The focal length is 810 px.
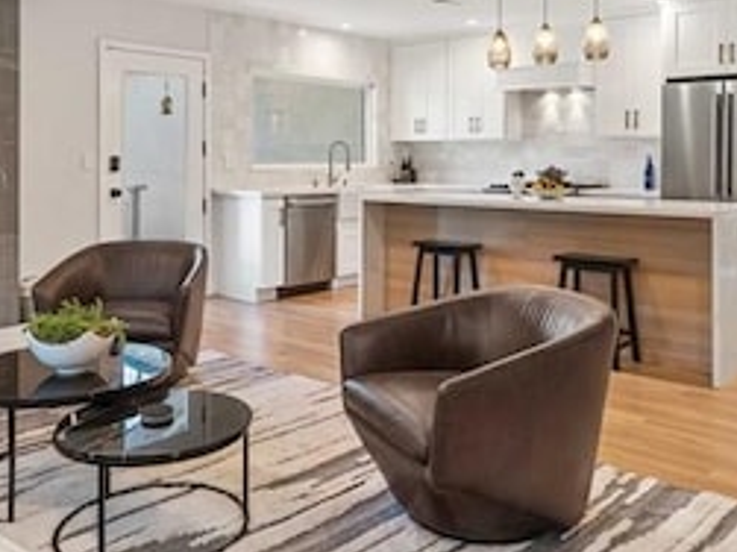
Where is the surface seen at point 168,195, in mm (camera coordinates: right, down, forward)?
(-1676, -709, 6733)

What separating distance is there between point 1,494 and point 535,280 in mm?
3268

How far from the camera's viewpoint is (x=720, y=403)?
4190 millimetres

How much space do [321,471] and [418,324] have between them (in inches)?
27.7

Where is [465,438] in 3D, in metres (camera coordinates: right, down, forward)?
(0.28, 0.45, 2.44)

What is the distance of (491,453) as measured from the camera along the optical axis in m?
2.48

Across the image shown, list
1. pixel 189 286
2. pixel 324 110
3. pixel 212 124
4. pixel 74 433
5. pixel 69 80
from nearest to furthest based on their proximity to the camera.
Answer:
pixel 74 433, pixel 189 286, pixel 69 80, pixel 212 124, pixel 324 110

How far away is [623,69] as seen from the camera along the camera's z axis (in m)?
6.72

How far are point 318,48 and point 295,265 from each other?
7.24 ft

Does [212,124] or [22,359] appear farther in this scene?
[212,124]

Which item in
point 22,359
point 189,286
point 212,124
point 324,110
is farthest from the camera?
point 324,110

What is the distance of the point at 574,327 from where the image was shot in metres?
2.70

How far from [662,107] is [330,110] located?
3302 millimetres

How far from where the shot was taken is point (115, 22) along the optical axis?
603 cm

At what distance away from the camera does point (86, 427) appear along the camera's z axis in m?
2.63

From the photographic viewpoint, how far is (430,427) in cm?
253

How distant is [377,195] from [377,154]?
115 inches

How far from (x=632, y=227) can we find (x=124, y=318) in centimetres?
287

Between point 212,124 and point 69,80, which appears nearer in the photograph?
point 69,80

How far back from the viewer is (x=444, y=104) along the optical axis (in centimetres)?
808

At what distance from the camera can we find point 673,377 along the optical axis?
4640 mm

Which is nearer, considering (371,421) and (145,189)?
(371,421)

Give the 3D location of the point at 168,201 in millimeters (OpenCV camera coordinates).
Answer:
(-1676, -660, 6740)
